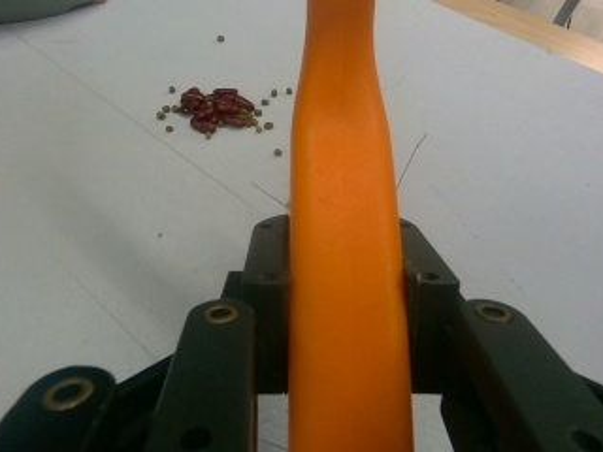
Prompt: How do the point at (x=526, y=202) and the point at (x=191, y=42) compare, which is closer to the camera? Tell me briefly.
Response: Going with the point at (x=526, y=202).

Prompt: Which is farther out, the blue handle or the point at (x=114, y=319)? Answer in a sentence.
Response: I can't tell, because I don't see any blue handle.

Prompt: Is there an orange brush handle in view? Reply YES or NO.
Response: YES

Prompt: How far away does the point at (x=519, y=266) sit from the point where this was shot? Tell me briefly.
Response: Maybe 22.9cm.

